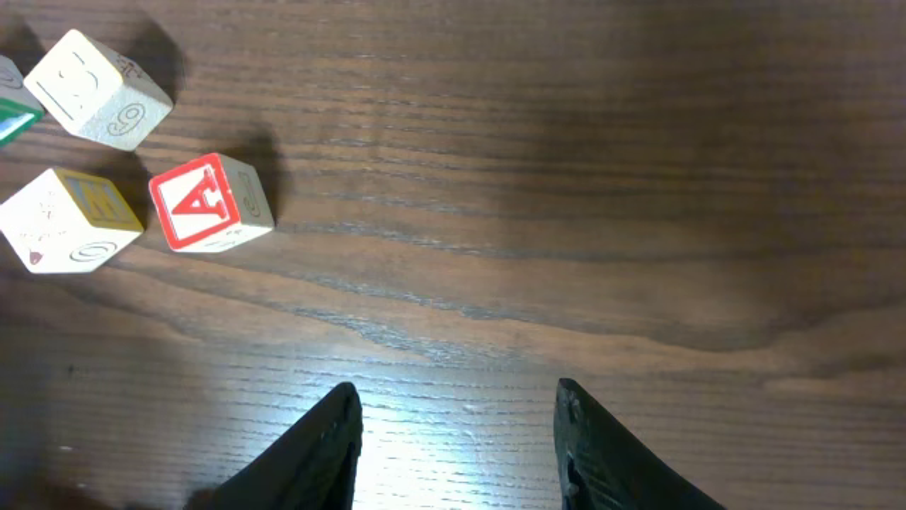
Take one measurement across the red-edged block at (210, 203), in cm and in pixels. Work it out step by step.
Real span ~ 4.0 cm
Edges: (161, 222), (261, 185)
Span in the image = sqrt((261 - 161)**2 + (222 - 185)**2) = 107 px
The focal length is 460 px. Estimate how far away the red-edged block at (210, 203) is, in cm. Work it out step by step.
Distance from the camera = focal length * real span / span in the image = 460 * 4.0 / 107 = 17.2 cm
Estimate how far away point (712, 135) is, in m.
0.188
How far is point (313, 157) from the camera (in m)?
0.199
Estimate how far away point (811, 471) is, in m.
0.184
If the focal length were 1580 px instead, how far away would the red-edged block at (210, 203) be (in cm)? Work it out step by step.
Distance from the camera = focal length * real span / span in the image = 1580 * 4.0 / 107 = 59.1 cm
